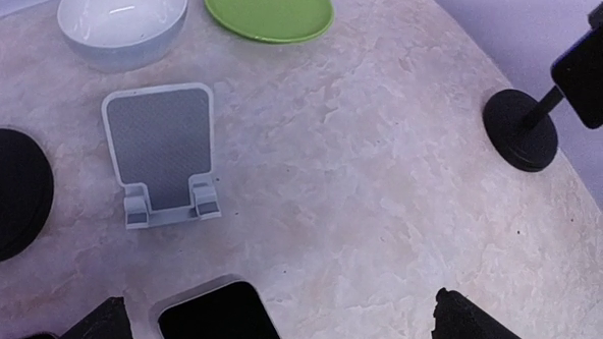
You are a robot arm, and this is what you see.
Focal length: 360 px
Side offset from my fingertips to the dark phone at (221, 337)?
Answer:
Probably 3.7 cm to the left.
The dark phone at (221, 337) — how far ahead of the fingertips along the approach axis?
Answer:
Something like 6.8 cm.
